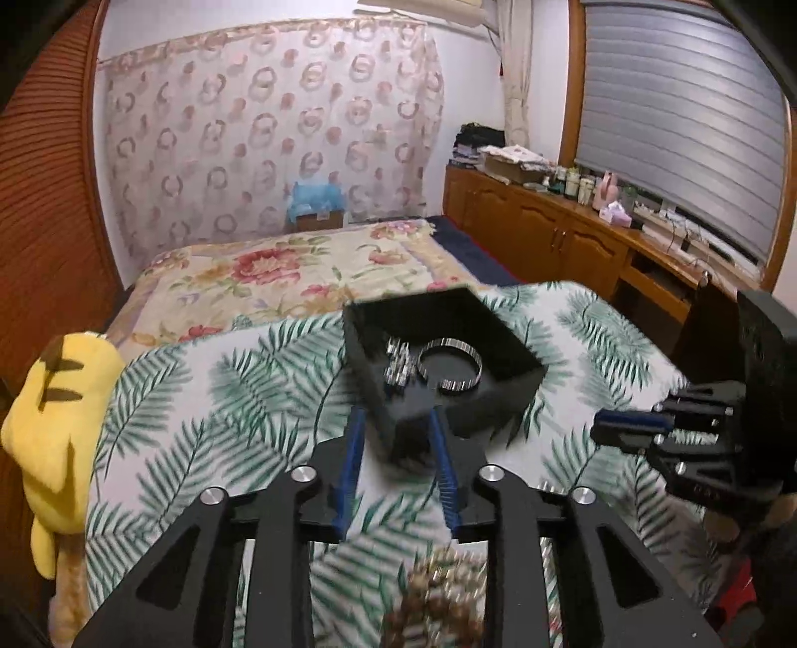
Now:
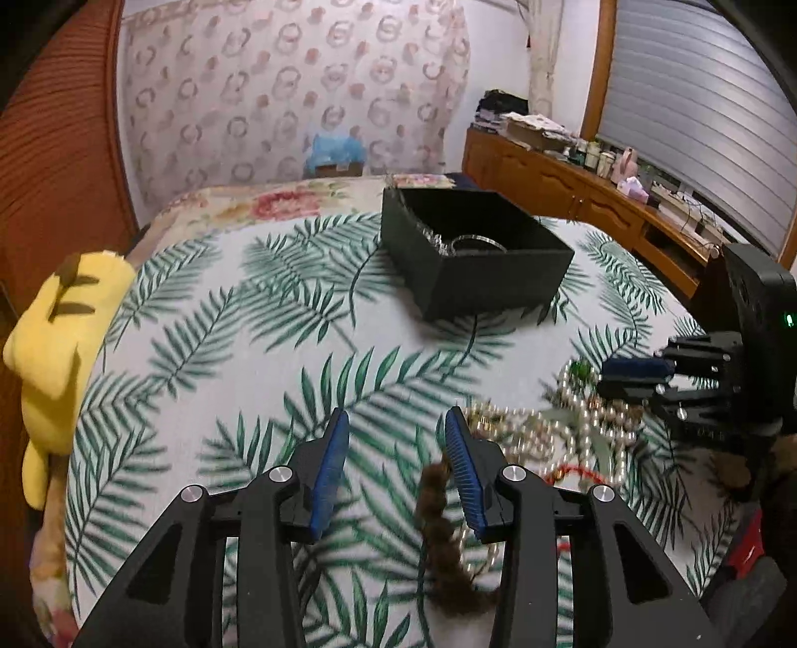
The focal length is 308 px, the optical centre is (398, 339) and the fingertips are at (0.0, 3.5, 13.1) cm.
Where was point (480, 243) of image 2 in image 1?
[450, 350]
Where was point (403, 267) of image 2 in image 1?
[366, 397]
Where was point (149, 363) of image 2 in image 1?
[139, 499]
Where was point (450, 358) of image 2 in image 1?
[412, 502]
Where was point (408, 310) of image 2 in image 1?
[372, 449]
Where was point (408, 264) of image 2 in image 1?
[370, 395]
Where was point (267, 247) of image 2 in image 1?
[233, 368]
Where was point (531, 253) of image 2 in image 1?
[498, 388]
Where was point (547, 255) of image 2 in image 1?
[516, 387]
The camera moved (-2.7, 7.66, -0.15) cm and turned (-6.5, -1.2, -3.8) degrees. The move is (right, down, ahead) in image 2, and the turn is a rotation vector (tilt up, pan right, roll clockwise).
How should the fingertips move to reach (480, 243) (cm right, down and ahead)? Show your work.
In image 1: (450, 350)
Lens distortion: too large to triangulate
Depth ≈ 29.8 cm
Right of the camera ≈ 8.5 cm
Down from the camera ≈ -9.9 cm
Offset = (right, down, depth) - fingertips = (8.5, -9.9, 29.8) - (0.0, 3.5, 13.1) = (8.5, -13.4, 16.7) cm
Between the fingers? no
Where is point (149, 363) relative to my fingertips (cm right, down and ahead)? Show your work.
In image 1: (139, 499)
Lens distortion: too large to triangulate
Depth ≈ 16.7 cm
Right of the camera ≈ -18.0 cm
Down from the camera ≈ 1.7 cm
Offset = (right, down, depth) - fingertips = (-18.0, 1.7, 16.7) - (0.0, 3.5, 13.1) = (-18.0, -1.8, 3.6) cm
Between the fingers? no
